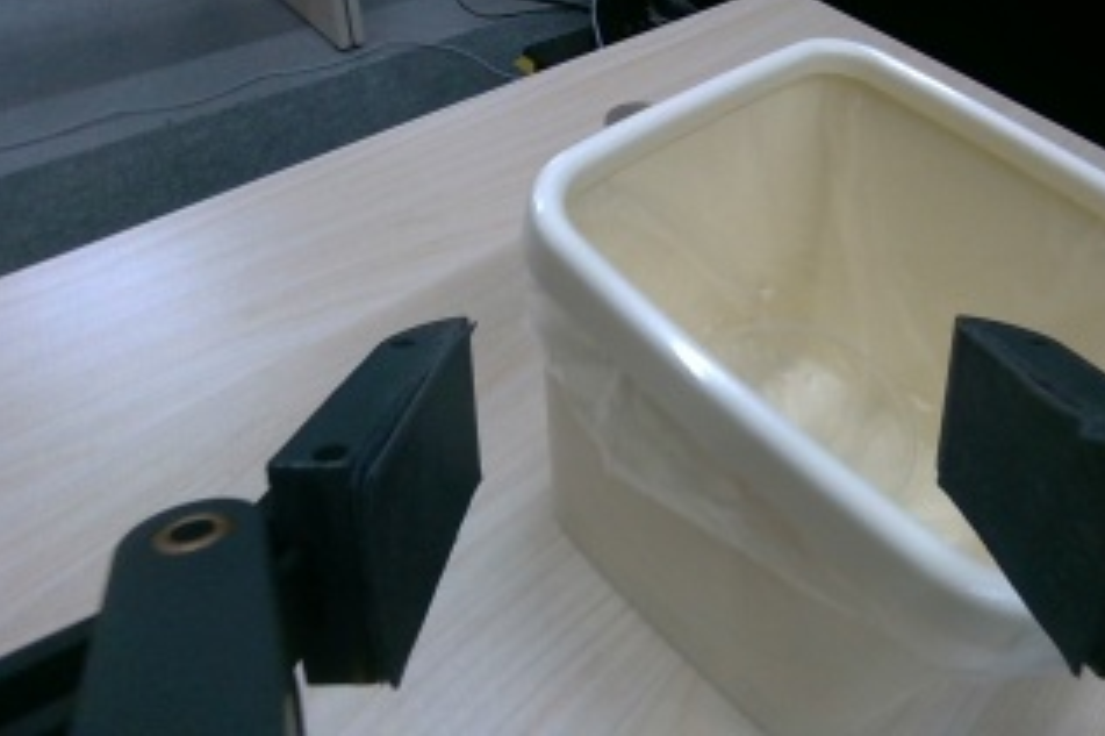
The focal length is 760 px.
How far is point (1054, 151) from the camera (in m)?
0.238
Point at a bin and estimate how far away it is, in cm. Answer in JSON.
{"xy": [817, 207], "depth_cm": 30.4}
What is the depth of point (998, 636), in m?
0.140
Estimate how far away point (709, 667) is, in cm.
25.2
